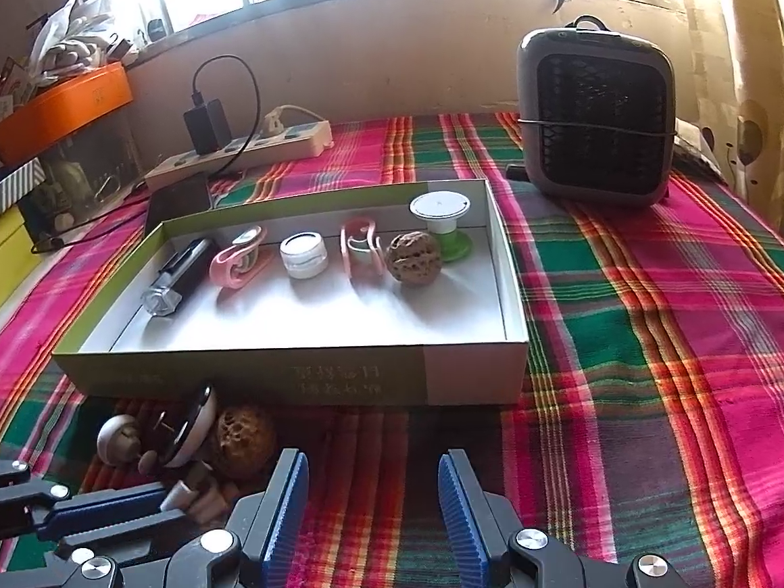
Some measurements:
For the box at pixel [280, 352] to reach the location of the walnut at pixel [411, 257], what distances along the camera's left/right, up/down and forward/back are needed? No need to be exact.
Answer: 55 millimeters to the right / 49 millimeters up / 52 millimeters forward
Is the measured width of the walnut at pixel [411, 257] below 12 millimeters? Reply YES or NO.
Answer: NO
